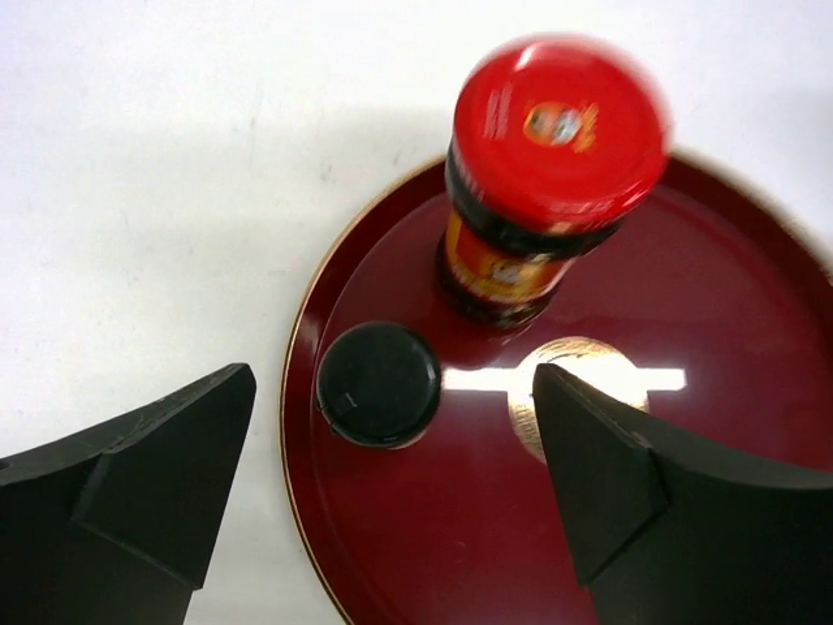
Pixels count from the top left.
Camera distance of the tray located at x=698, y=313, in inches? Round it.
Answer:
11 in
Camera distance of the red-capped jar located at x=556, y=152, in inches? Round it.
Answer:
6 in
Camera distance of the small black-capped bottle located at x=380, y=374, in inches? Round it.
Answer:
6 in
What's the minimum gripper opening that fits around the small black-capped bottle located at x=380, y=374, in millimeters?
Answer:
40 mm
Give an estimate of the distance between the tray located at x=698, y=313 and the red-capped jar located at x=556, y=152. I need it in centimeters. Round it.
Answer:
18 cm
